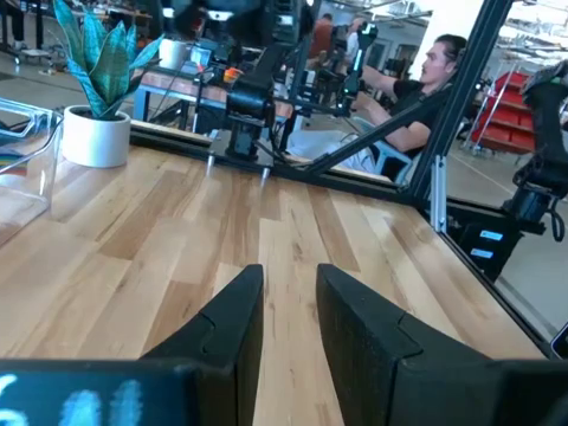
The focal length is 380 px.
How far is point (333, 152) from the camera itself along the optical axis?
780mm

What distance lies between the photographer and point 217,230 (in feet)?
1.617

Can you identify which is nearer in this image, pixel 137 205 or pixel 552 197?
pixel 137 205

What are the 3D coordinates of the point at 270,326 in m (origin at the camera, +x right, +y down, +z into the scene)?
(-0.013, 0.104, 0.353)

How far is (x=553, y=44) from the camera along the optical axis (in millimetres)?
3873

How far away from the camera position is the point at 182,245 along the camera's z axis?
43.8 cm

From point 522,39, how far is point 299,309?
15.117 feet

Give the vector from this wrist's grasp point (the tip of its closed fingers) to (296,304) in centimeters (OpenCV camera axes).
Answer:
(0.9, 7.4, 28.2)

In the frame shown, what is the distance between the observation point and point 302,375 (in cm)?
30.8

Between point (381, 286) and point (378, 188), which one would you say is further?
point (378, 188)

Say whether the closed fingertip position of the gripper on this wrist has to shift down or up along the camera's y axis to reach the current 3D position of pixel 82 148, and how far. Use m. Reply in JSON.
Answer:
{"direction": "up", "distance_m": 0.118}

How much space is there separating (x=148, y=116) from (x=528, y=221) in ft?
5.661

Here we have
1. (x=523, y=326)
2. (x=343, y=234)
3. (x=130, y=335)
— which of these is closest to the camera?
(x=130, y=335)

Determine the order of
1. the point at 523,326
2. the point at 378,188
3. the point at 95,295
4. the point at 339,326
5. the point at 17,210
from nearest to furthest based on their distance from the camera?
the point at 339,326 → the point at 95,295 → the point at 17,210 → the point at 523,326 → the point at 378,188

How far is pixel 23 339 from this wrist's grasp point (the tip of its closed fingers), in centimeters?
25.9

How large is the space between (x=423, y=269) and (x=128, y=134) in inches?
19.44

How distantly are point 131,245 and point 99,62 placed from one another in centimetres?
28.6

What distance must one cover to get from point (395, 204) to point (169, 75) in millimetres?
1354

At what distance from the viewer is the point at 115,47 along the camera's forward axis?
0.510 m

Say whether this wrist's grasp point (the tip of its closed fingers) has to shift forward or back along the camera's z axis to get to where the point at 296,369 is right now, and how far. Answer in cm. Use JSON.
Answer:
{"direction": "forward", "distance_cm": 20.3}

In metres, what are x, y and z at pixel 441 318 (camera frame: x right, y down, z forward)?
(0.176, 0.119, 0.438)

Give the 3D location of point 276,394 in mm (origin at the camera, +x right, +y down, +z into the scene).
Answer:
(-6, 136, 284)

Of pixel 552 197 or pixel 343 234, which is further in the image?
pixel 552 197

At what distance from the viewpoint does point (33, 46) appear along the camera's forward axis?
4170 mm

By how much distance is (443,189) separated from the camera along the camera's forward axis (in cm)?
75.3

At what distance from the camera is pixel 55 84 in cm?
362.2

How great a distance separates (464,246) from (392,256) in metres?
0.362
